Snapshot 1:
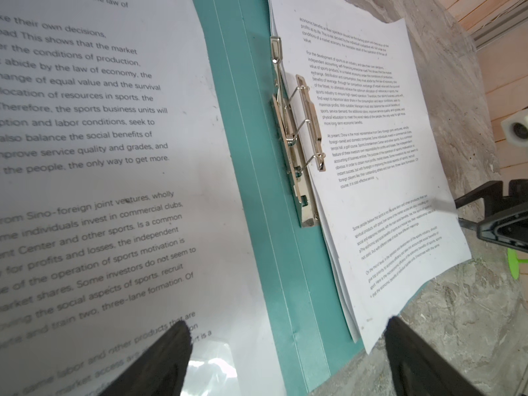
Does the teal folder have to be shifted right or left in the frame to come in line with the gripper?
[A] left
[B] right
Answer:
[A]
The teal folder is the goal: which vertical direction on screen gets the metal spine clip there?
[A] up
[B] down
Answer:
[B]
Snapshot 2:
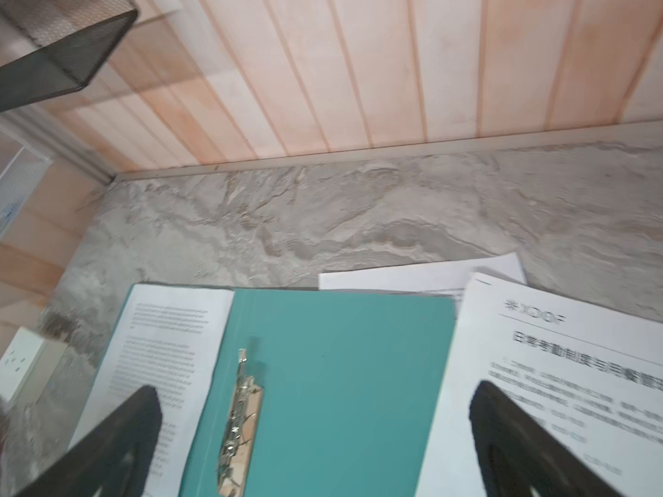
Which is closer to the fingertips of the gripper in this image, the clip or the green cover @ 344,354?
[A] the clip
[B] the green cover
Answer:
[B]
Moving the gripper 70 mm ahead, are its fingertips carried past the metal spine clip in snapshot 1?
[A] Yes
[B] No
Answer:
[B]
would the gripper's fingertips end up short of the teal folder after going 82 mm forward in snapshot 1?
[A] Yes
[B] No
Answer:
[B]
